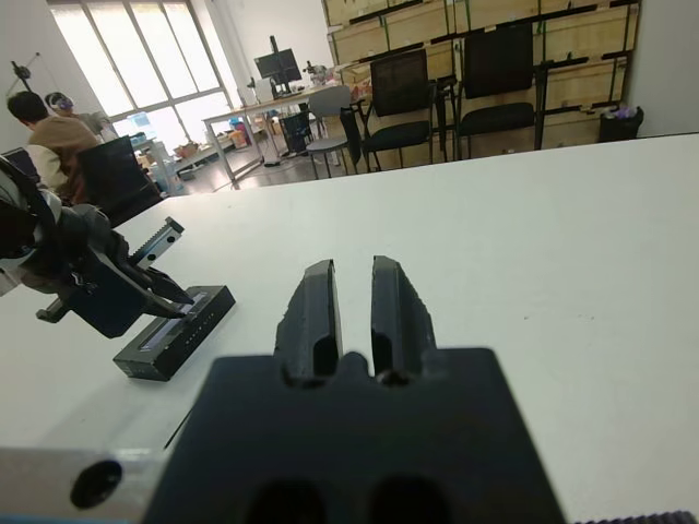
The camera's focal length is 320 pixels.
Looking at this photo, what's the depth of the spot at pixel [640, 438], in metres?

~0.178 metres

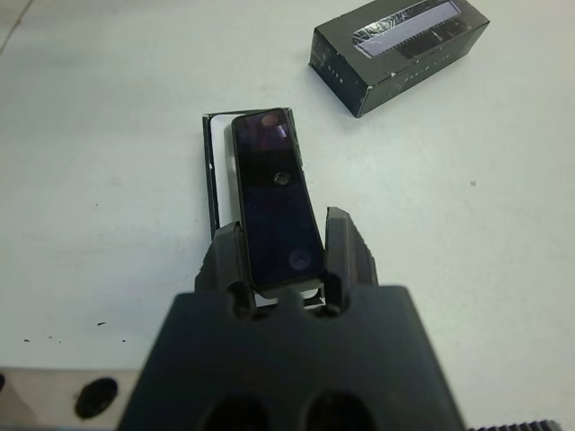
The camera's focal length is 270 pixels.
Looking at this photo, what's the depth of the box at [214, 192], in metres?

~0.135 metres

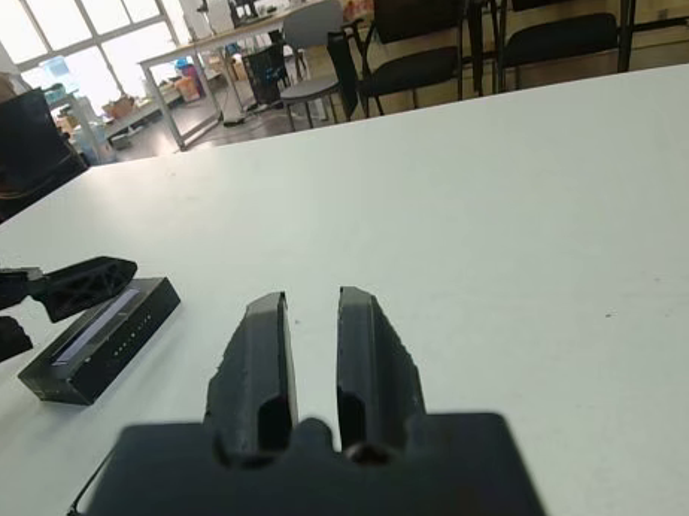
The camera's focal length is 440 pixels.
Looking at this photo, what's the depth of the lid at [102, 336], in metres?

~0.311 metres

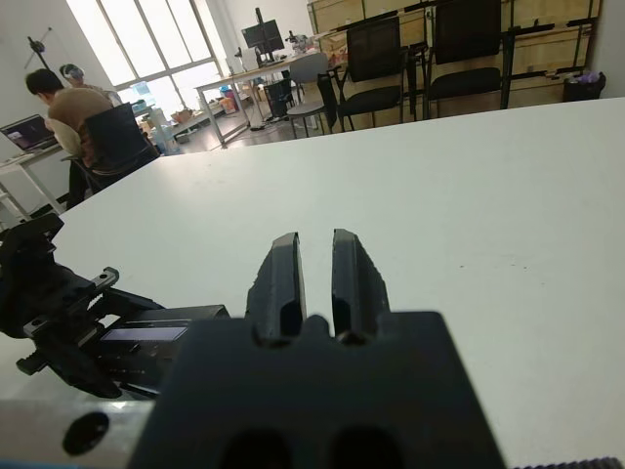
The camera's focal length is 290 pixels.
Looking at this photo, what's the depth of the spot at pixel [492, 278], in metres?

~0.240 metres

